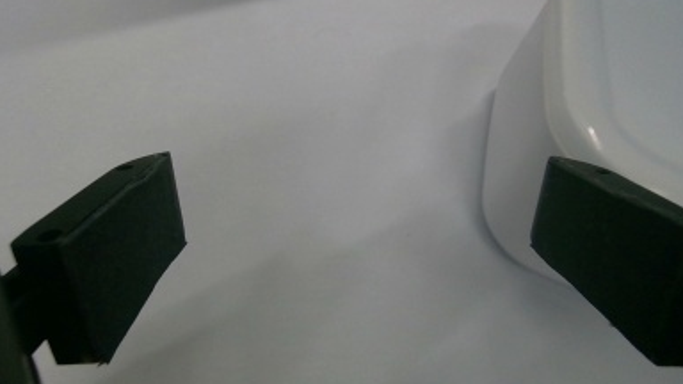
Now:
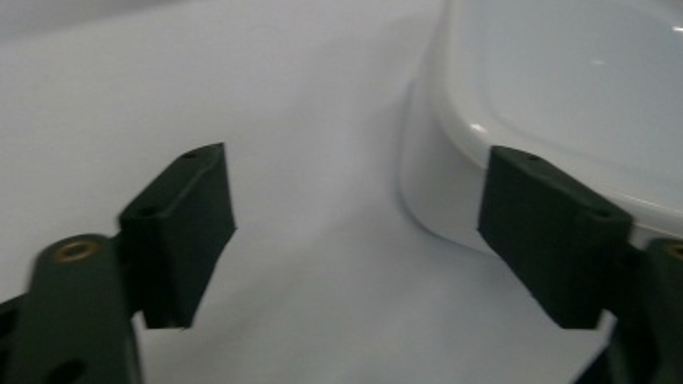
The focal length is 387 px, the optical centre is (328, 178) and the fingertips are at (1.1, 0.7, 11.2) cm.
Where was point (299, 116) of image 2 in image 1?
[361, 123]
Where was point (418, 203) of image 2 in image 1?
[498, 219]
